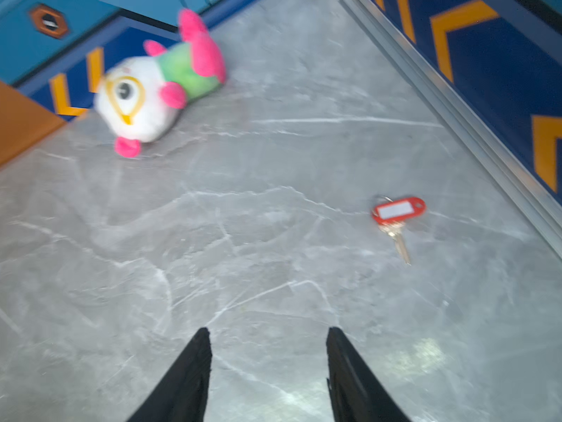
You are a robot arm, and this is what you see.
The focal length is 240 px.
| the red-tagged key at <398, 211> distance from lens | 0.250 meters. |
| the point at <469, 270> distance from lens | 0.229 meters. |
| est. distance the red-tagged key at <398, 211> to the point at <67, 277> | 0.449 meters. |
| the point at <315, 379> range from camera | 0.233 meters. |
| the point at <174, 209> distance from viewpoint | 0.320 meters. |
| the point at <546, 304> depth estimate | 0.212 meters. |
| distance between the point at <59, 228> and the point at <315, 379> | 0.427 meters. |
